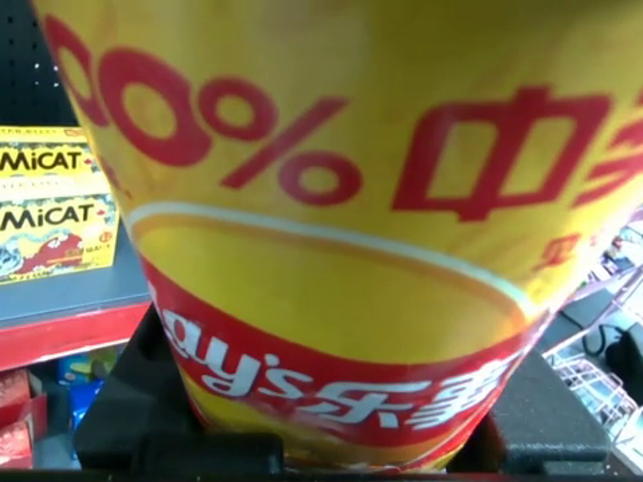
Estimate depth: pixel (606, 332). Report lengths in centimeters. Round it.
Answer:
That's 206 centimeters.
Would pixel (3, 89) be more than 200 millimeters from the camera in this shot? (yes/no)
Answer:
Yes
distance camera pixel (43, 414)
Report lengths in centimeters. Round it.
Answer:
Around 64 centimeters.
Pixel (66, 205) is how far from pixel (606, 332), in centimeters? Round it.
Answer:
Best guess: 227 centimeters.
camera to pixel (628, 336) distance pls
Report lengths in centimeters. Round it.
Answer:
Roughly 215 centimeters from the viewpoint.
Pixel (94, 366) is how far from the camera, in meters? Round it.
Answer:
Roughly 0.75 meters from the viewpoint.
